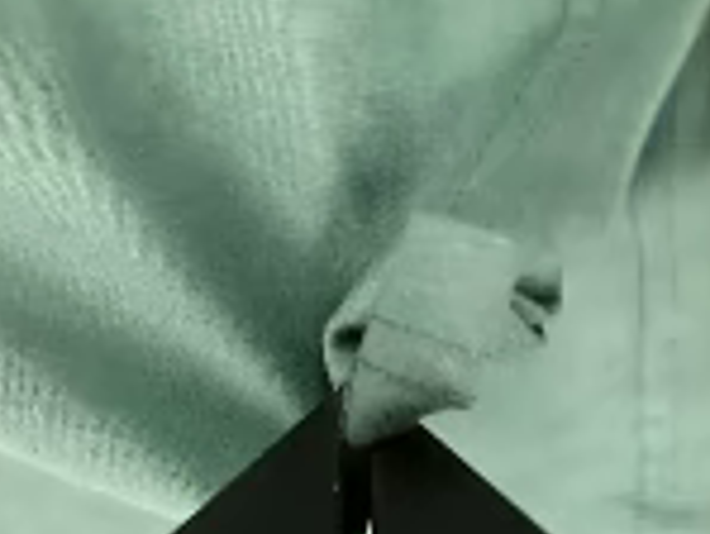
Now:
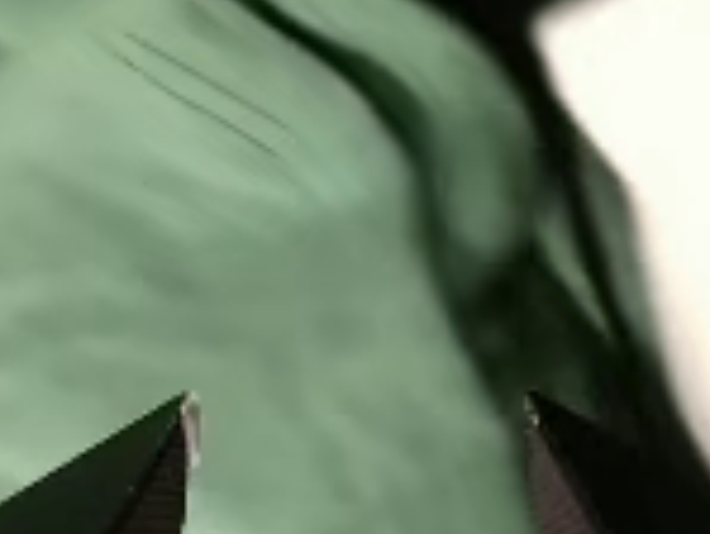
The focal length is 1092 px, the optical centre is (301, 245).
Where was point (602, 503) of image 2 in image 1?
on the gripper
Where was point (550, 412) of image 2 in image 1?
on the gripper
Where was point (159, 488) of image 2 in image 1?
on the gripper
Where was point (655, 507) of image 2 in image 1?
on the gripper
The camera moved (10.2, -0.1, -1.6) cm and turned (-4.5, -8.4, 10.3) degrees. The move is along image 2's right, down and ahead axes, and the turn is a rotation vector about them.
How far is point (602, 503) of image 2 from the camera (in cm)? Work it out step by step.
Match in image 1: it moves with the camera, so can't triangulate
Depth by eye ≈ 12.8 cm
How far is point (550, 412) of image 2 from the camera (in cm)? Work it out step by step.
Match in image 1: it moves with the camera, so can't triangulate
Depth by eye ≈ 15.5 cm
